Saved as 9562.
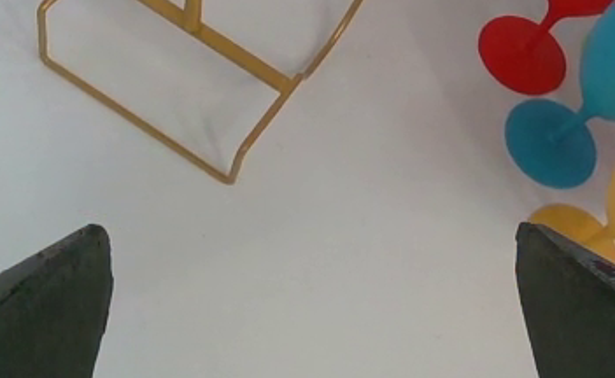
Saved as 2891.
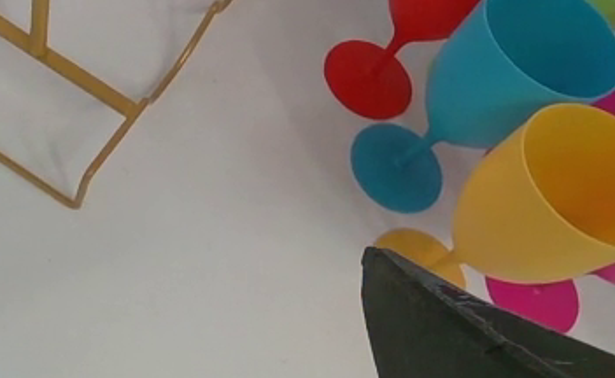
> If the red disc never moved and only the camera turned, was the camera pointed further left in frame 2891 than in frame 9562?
No
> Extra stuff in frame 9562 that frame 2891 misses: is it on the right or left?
Left
